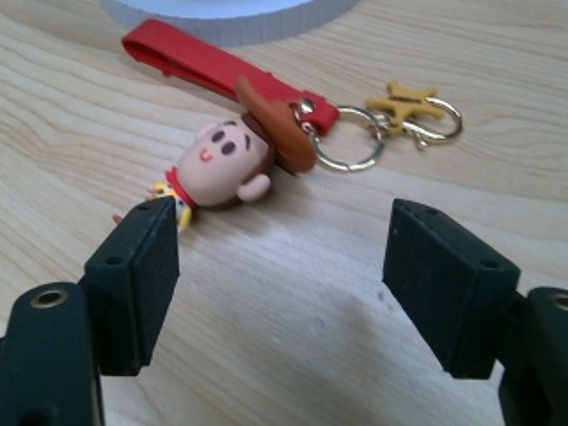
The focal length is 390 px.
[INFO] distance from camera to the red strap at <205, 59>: 16.7 centimetres
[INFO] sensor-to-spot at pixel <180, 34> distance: 17.3 centimetres
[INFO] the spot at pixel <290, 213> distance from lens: 14.0 centimetres
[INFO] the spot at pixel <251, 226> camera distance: 13.7 centimetres
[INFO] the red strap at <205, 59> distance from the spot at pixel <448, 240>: 13.1 centimetres
